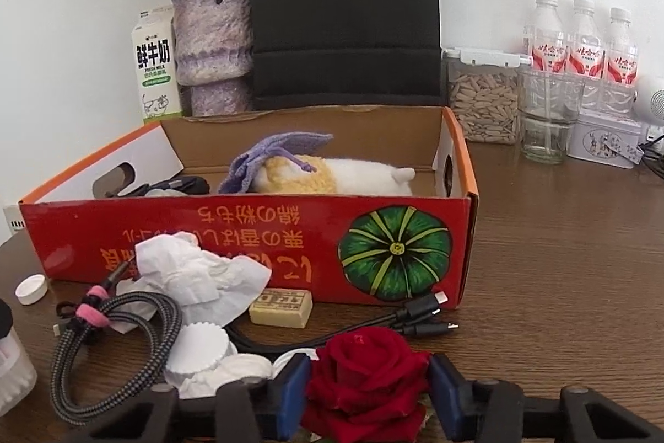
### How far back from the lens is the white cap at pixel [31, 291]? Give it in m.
0.238 m

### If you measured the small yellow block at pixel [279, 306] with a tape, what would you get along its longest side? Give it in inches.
1.4 in

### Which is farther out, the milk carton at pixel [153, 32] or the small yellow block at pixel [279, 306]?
the milk carton

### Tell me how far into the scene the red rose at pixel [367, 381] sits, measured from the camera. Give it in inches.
5.1 in

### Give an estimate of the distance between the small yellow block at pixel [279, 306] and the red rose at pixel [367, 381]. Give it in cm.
10.4 cm

